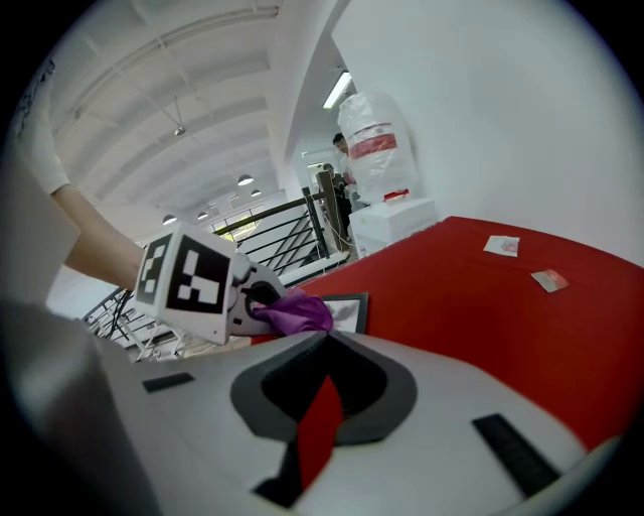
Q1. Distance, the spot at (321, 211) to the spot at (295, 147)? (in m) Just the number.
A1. 1.72

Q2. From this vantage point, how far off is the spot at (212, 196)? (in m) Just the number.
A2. 4.16

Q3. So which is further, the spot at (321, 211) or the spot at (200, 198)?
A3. spot at (200, 198)

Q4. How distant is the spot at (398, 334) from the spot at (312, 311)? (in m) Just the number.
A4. 0.13

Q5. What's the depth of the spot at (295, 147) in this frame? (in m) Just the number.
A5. 2.65

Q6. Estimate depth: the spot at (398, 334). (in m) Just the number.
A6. 0.20

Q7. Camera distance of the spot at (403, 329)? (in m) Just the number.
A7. 0.20

